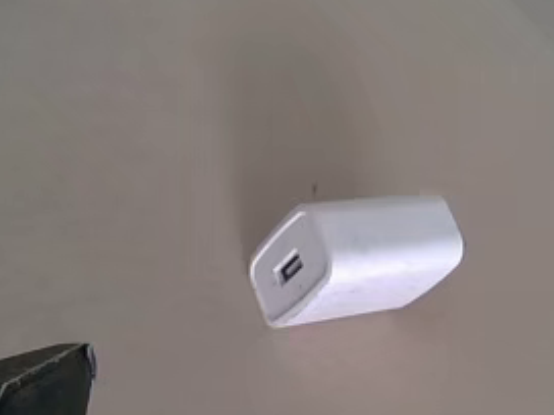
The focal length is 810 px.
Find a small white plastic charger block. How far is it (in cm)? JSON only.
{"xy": [367, 253], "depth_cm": 20.8}
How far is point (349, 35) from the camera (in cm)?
32.4
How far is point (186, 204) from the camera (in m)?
0.244
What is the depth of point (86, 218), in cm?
22.4
